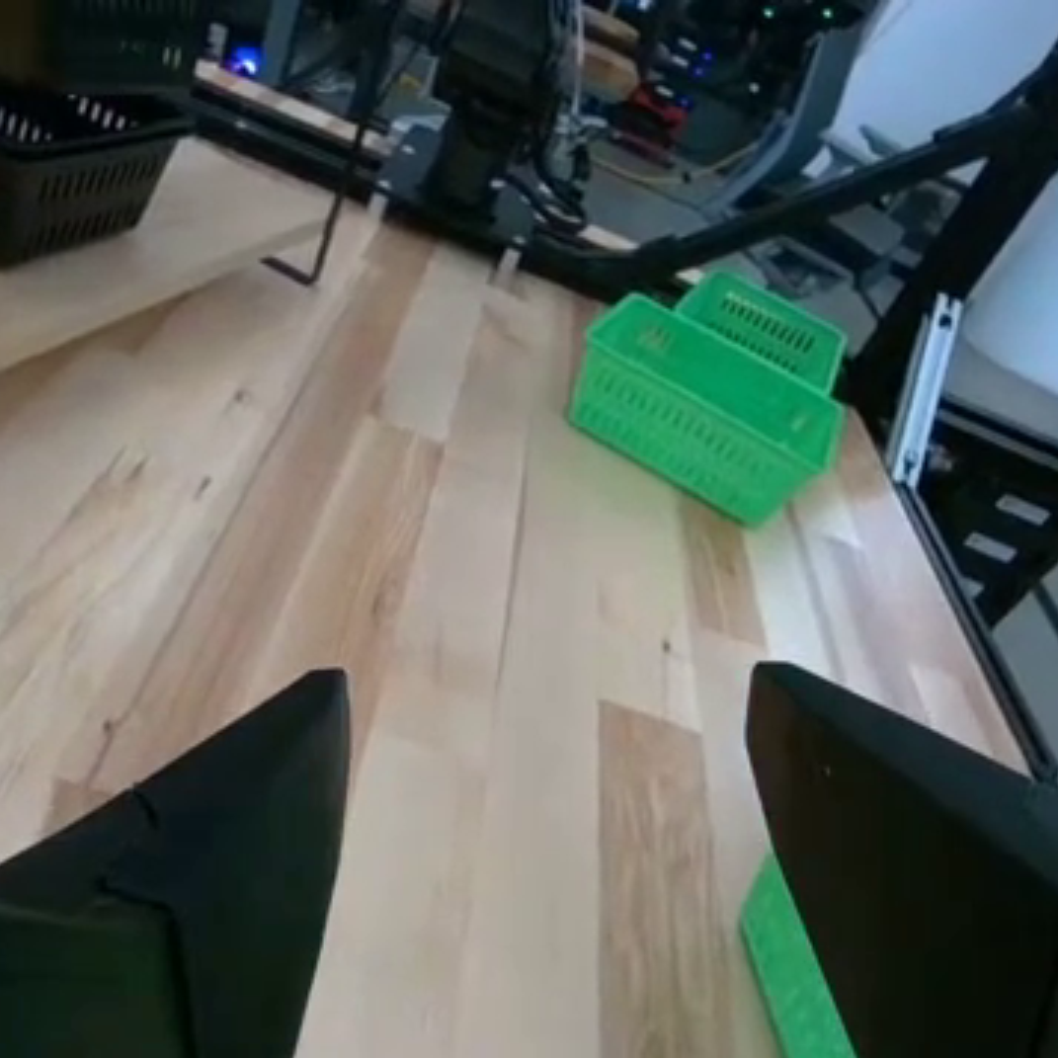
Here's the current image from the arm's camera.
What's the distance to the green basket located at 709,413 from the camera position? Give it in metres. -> Looks like 0.531 metres.
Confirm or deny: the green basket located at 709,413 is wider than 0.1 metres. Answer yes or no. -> Yes
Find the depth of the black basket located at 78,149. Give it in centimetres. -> 37.8 centimetres from the camera.
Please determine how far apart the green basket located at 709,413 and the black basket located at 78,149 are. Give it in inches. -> ~13.3 inches
